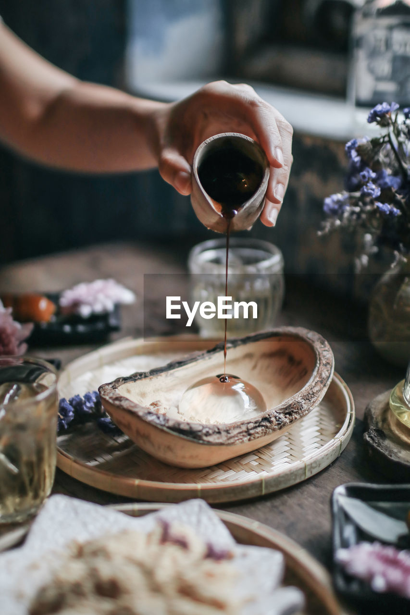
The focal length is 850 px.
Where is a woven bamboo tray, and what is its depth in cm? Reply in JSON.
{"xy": [190, 483], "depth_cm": 62.0}
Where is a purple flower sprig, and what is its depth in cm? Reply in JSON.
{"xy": [84, 413], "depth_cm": 68.6}
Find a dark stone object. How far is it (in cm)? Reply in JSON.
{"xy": [75, 327], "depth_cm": 86.1}
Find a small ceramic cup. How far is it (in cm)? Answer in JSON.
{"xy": [210, 204], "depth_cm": 63.2}
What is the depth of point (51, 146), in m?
0.989
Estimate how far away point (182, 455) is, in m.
0.606
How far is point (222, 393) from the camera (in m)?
0.665
